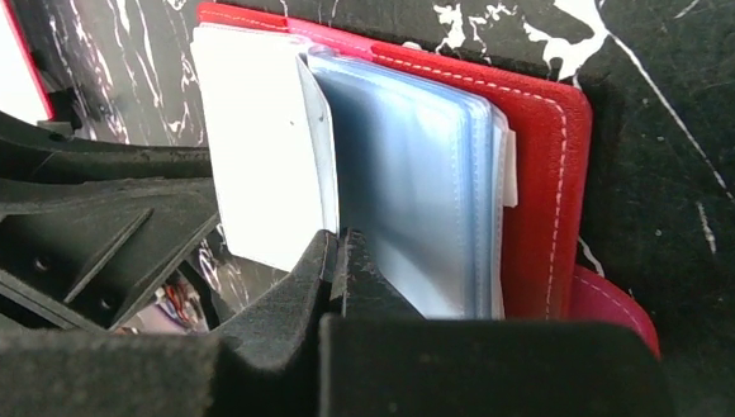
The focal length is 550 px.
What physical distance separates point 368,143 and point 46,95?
0.431 meters

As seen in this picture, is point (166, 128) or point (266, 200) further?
point (166, 128)

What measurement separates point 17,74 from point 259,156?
1.233 feet

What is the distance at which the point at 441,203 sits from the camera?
0.437 feet

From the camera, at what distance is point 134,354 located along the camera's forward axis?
0.033 m

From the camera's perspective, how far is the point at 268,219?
20.3cm

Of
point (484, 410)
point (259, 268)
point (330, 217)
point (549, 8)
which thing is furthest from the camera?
point (259, 268)

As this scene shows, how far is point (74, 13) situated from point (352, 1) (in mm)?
309

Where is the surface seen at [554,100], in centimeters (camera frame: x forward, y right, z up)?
(10.4, 3.6, 2.1)

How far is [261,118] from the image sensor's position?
0.185 metres

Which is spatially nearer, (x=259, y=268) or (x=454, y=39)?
(x=454, y=39)

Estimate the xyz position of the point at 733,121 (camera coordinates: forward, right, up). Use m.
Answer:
(0.084, 0.057, 0.014)

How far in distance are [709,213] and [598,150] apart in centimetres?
2.2

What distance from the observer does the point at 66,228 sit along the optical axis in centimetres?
20.9

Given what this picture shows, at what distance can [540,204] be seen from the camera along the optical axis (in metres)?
0.117

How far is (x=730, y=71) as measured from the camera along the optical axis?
0.081m

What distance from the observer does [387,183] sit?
0.481 ft

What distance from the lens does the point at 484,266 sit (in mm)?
131

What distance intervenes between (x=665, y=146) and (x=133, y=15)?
261mm

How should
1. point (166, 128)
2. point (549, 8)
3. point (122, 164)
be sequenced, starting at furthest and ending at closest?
point (166, 128) → point (122, 164) → point (549, 8)

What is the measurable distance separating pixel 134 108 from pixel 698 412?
0.333 m

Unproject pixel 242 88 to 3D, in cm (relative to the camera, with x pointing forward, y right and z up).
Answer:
(18.5, -4.3, 4.1)

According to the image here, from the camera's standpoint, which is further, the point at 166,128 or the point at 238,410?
the point at 166,128
